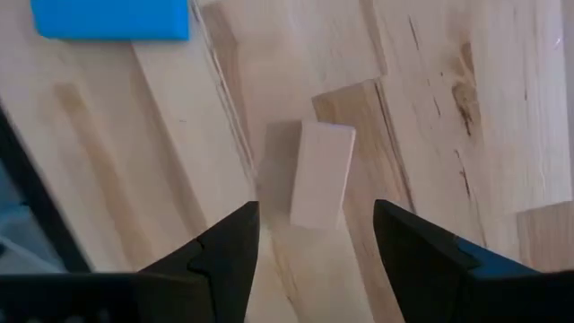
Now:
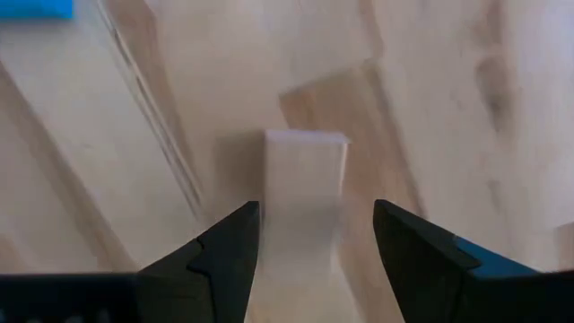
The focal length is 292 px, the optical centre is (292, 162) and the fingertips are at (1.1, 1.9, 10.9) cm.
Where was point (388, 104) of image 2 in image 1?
[388, 109]
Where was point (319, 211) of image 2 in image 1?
[333, 179]
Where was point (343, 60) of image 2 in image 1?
[357, 77]
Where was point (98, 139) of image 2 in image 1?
[190, 118]
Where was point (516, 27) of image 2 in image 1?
[481, 62]
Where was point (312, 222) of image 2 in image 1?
[327, 186]
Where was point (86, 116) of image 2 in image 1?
[185, 102]
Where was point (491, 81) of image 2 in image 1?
[462, 98]
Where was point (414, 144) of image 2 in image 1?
[405, 139]
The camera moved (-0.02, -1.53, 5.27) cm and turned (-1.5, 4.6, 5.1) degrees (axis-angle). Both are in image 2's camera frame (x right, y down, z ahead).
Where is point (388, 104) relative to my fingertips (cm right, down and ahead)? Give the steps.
Same point in image 1: (388, 109)
Lens distortion: small
Without the rotation = (388, 109) rotated by (1.5, -4.6, -5.1) degrees = (358, 95)
Disparity in x = 358 - 388 = -30 px
Pixels from centre = 358 - 292 = 66 px
Depth = (focal length × move right - pixels from centre × move ahead) / disparity = (292 × (-0.02) - 66 × 5.27) / (-30) = (-5.84 - 347.82) / (-30) = -353.66 / (-30) = 11.8 cm
Right of the camera = (x - centre x) × depth / focal length = (388 - 292) × 11.8 / 292 = 3.9 cm
Down from the camera = (y - centre y) × depth / focal length = (104 - 162) × 11.8 / 292 = -2.3 cm
From the fingertips = (right, down, depth) - fingertips = (3.9, -2.3, 11.8) - (1.1, 1.9, 10.9) = (2.8, -4.2, 0.9) cm
Would the fingertips close on that exact spot? no
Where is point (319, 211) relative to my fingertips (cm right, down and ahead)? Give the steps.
Same point in image 1: (333, 179)
Lens distortion: small
Without the rotation = (333, 179) rotated by (1.5, -4.6, -5.1) degrees = (310, 169)
Disparity in y = 169 - 211 = -42 px
Pixels from centre = 169 - 162 = 7 px
Depth = (focal length × move down - pixels from centre × move ahead) / disparity = (292 × (-1.53) - 7 × 5.27) / (-42) = (-446.76 - 36.89) / (-42) = -483.65 / (-42) = 11.5 cm
Right of the camera = (x - centre x) × depth / focal length = (319 - 292) × 11.5 / 292 = 1.1 cm
Down from the camera = (y - centre y) × depth / focal length = (211 - 162) × 11.5 / 292 = 1.9 cm
From the fingertips = (right, down, depth) - fingertips = (1.1, 1.9, 11.5) - (1.1, 1.9, 10.9) = (0.0, 0.0, 0.6) cm
Would the fingertips close on that exact spot? maybe
